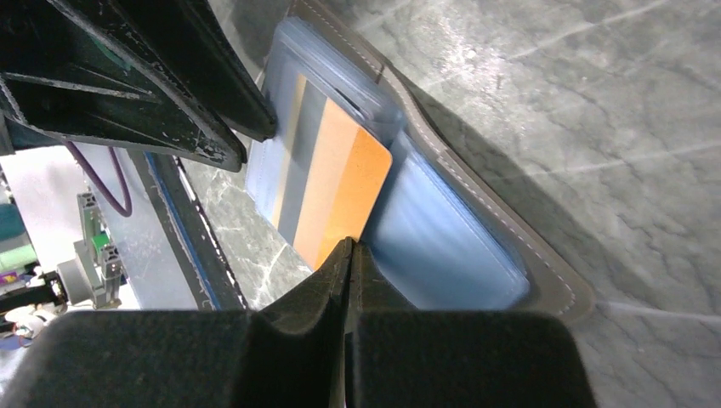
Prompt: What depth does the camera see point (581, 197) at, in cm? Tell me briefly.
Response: The camera is separated from point (581, 197) by 10.1cm.

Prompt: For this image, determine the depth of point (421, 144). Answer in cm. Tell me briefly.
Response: The distance from the camera to point (421, 144) is 12.7cm.

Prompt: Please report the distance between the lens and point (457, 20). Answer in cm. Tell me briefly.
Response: The camera is separated from point (457, 20) by 11.2cm.

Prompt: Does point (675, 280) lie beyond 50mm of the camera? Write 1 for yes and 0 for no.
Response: 1

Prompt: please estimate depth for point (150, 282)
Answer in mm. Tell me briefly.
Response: From where the picture was taken, point (150, 282) is about 552mm away.

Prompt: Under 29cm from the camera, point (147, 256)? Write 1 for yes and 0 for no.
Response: 0

